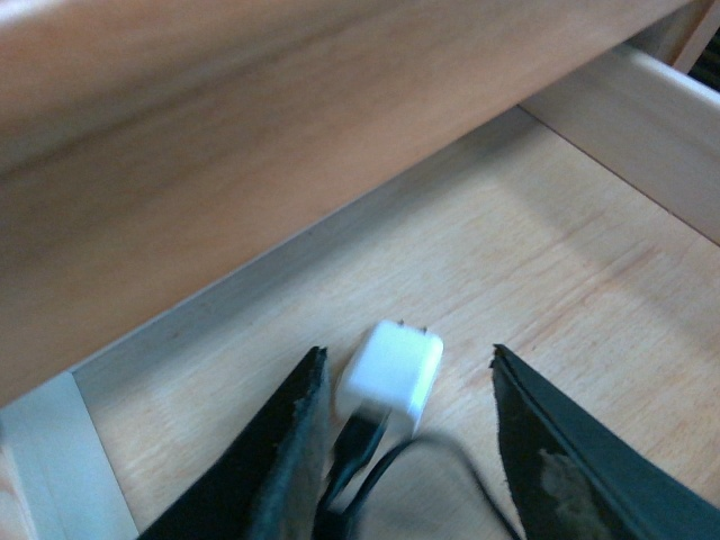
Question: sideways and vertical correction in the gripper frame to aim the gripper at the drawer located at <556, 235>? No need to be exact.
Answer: right 11 cm / down 5 cm

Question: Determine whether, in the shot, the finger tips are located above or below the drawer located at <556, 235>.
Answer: below

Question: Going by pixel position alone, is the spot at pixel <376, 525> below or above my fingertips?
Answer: below

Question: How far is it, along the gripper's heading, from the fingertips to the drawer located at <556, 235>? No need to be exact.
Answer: 17 cm

